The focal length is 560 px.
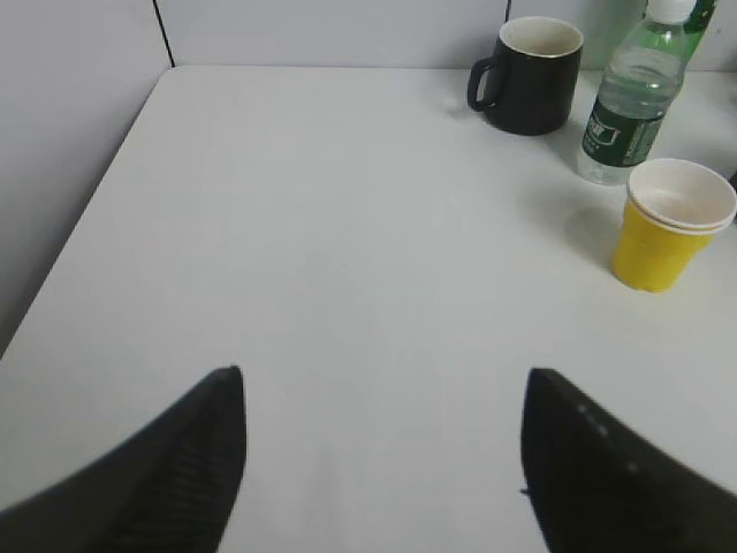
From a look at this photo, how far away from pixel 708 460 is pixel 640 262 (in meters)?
0.143

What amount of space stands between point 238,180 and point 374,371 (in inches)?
9.64

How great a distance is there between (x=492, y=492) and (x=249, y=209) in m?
0.309

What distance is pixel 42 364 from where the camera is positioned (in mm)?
400

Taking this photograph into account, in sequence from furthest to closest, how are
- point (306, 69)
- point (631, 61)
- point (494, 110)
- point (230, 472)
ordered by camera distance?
point (306, 69)
point (494, 110)
point (631, 61)
point (230, 472)

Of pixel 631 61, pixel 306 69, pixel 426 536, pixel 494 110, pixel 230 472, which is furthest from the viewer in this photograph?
pixel 306 69

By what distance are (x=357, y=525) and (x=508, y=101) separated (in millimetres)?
417

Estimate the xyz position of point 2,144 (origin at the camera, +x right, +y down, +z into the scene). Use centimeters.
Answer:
(-29.7, -9.2, 46.4)

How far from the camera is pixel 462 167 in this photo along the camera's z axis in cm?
54.7

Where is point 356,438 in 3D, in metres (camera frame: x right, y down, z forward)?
(-0.008, 0.115, 0.360)

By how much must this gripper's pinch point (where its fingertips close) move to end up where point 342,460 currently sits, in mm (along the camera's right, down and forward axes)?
(-19, 90, 231)

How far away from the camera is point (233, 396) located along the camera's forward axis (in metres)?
0.110

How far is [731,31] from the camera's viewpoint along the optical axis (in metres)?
0.633

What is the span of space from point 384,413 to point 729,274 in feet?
0.987

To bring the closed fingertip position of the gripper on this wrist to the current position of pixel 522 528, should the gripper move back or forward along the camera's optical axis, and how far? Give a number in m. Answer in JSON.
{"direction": "forward", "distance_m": 0.203}

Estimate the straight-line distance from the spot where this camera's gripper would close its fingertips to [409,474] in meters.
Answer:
0.245

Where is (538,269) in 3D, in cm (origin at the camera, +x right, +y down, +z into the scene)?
(13.7, 0.9, 45.8)

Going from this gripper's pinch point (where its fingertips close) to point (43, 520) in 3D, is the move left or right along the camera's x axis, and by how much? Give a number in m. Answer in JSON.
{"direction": "left", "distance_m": 0.041}

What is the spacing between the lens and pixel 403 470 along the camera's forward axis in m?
0.346

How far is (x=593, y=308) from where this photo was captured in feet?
1.414

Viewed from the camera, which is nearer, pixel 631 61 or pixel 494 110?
pixel 631 61

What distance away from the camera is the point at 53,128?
0.517 metres

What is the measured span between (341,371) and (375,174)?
0.218 metres

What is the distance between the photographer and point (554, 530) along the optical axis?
102 mm

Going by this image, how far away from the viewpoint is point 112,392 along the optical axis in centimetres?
38.5

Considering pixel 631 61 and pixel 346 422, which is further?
pixel 631 61
